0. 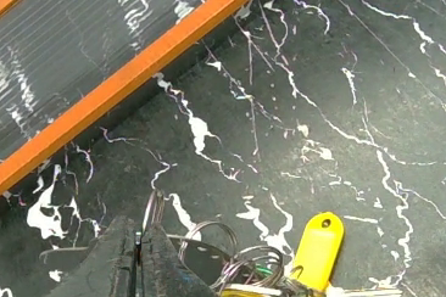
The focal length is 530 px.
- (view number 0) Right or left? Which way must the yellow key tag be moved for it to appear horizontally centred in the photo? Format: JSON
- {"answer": "left"}
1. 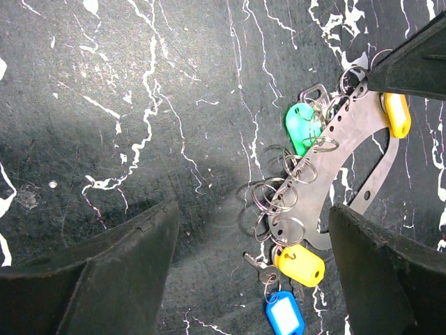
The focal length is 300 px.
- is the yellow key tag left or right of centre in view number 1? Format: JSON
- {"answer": "right"}
